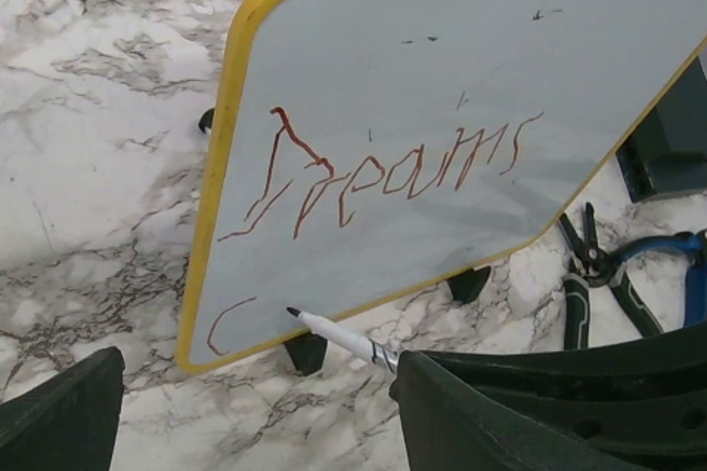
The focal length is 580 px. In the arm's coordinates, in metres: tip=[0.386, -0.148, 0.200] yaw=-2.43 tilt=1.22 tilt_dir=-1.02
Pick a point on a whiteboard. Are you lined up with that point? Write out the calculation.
Whiteboard: at (416, 114)
Where the gripper would land if lowered straight down: (132, 422)
Offset right in the image ≈ 0.073 m
Offset up in the image ≈ 0.107 m
Image right, in the arm's axes = (cos(yaw), sin(yaw)) = (cos(-2.43), sin(-2.43)) = (-0.757, -0.653)
Image up, in the arm's axes = (-sin(yaw), cos(yaw)) = (0.653, -0.757)
Move = offset right * image right + offset up * image up = 0.073 * (-0.757, -0.653) + 0.107 * (0.653, -0.757) = (0.015, -0.129) m
Target = tip + move = (0.386, -0.148) + (0.015, -0.129) = (0.401, -0.277) m
Length of the move = sqrt(0.015^2 + (-0.129)^2) = 0.130 m
Lined up (within 0.02 m)? 0.130 >= 0.02, so no
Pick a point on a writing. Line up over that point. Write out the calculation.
Writing: at (393, 180)
Where the gripper would land if lowered straight down: (132, 422)
Offset right in the image ≈ 0.084 m
Offset up in the image ≈ 0.098 m
Image right, in the arm's axes = (cos(yaw), sin(yaw)) = (cos(-2.43), sin(-2.43)) = (-0.757, -0.653)
Image up, in the arm's axes = (-sin(yaw), cos(yaw)) = (0.653, -0.757)
Move = offset right * image right + offset up * image up = 0.084 * (-0.757, -0.653) + 0.098 * (0.653, -0.757) = (0.000, -0.129) m
Target = tip + move = (0.386, -0.148) + (0.000, -0.129) = (0.386, -0.277) m
Length of the move = sqrt(0.000^2 + (-0.129)^2) = 0.129 m
Lined up before the move (within 0.02 m)? 0.129 >= 0.02, so no
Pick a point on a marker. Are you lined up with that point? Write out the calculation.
Marker: at (341, 335)
Where the gripper would land if lowered straight down: (132, 422)
Offset right in the image ≈ 0.071 m
Offset up in the image ≈ 0.032 m
Image right, in the arm's axes = (cos(yaw), sin(yaw)) = (cos(-2.43), sin(-2.43)) = (-0.757, -0.653)
Image up, in the arm's axes = (-sin(yaw), cos(yaw)) = (0.653, -0.757)
Move = offset right * image right + offset up * image up = 0.071 * (-0.757, -0.653) + 0.032 * (0.653, -0.757) = (-0.033, -0.071) m
Target = tip + move = (0.386, -0.148) + (-0.033, -0.071) = (0.353, -0.219) m
Length of the move = sqrt((-0.033)^2 + (-0.071)^2) = 0.078 m
Lined up (within 0.02 m)? 0.078 >= 0.02, so no
